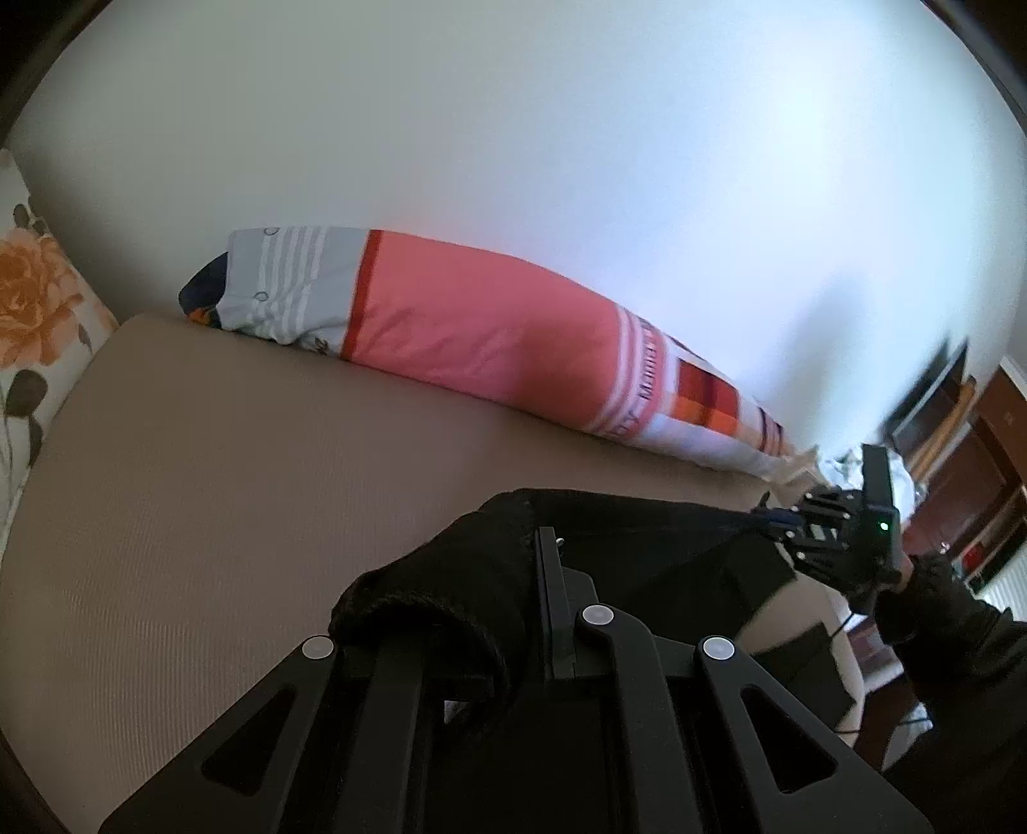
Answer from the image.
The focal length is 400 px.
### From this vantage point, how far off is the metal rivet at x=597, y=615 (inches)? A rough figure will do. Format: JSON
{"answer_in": 3}

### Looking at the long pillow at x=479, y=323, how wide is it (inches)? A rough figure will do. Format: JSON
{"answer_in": 6}

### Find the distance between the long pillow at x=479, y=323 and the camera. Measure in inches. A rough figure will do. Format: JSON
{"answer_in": 15}

